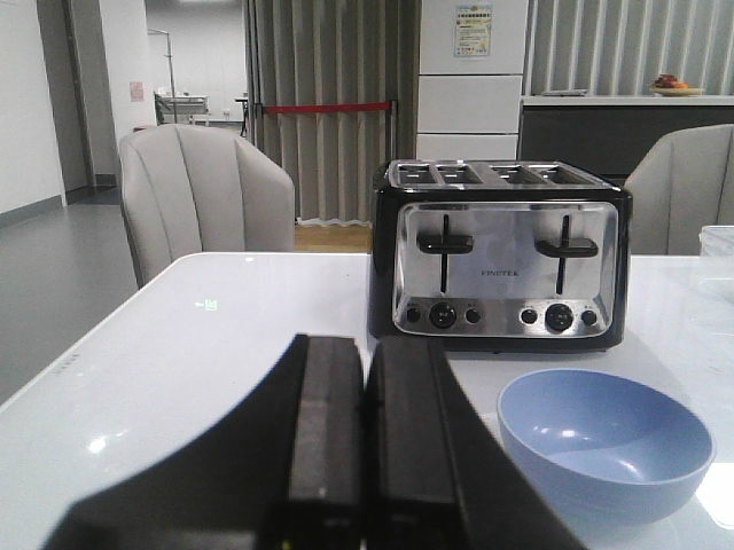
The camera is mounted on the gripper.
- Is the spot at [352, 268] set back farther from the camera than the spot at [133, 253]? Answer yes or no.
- No
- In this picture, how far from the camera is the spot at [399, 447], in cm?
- It's roughly 8.0cm from the lens.
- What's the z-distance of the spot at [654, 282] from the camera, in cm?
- 80.0cm from the camera.
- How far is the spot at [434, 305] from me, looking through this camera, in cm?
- Around 56.4cm.
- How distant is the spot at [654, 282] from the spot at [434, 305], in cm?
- It comes to 41.2cm.
